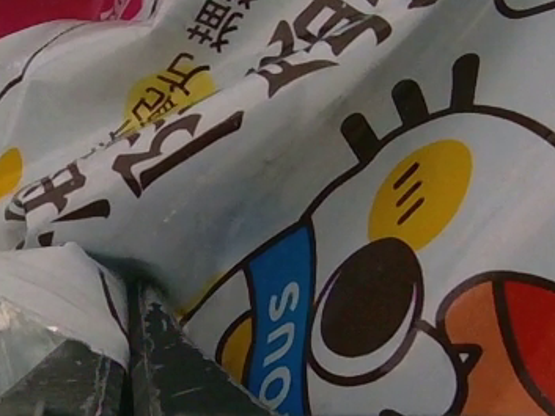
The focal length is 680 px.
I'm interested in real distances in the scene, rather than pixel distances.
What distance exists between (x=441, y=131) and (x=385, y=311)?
0.129ft

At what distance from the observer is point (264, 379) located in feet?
0.449

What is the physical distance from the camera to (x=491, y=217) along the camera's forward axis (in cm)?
13.9

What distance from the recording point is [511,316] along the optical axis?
0.134m

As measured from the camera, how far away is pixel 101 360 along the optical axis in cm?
9.2

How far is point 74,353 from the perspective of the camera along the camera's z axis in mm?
94

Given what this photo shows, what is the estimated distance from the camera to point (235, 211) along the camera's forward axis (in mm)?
144

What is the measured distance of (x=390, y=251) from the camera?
0.141 metres

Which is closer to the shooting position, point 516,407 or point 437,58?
point 516,407

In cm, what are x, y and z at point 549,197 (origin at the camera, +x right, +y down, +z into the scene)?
(4.9, -0.2, 13.9)

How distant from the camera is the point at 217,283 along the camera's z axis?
0.476 feet

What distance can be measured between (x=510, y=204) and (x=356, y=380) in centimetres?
4.4

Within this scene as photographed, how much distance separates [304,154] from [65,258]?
0.057 meters

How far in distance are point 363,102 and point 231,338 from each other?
5.9 cm

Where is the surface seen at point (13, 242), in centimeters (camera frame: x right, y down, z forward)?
(-5.4, 0.7, 13.1)

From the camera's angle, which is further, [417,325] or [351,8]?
[351,8]

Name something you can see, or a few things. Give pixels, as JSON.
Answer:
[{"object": "bag", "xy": [404, 146]}]
